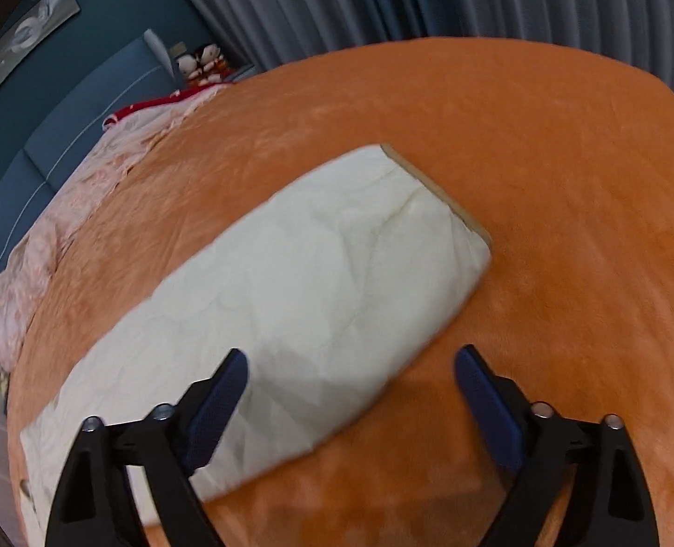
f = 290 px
### I want the one farther from the camera, pixel 387,358 or pixel 223,56.
pixel 223,56

### How far off is pixel 223,56 from pixel 207,47? Roughly is fine.
14 centimetres

### Tell me how far into the scene pixel 266,213 sits, measured from the camera. Roughly is fine.
18 centimetres

### Please give distance of pixel 263,40 from pixel 266,213. Roughly is fine.
156 centimetres

### Tell me: pixel 263,40 or pixel 217,207, which is nearer the camera?
pixel 217,207

### Is pixel 207,47 more distant from the camera than 210 centimetres?
no

### Distance from pixel 387,358 to pixel 217,207? Roughly is fine.
24 centimetres

### Pixel 426,415 is how far from the camera? Roughly is fine.
10 centimetres

